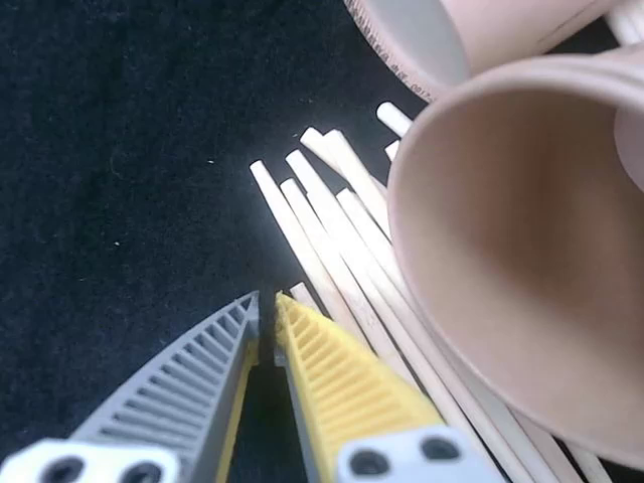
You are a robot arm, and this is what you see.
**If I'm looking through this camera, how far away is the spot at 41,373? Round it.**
Roughly 13 centimetres.

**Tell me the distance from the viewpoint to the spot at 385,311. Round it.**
Looks like 13 centimetres.

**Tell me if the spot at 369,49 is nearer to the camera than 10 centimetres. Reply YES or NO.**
NO

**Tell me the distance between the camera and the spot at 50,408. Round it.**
Estimated at 13 centimetres.

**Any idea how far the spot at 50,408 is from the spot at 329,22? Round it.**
Around 14 centimetres, point to point.

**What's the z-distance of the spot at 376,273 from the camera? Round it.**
Roughly 13 centimetres from the viewpoint.

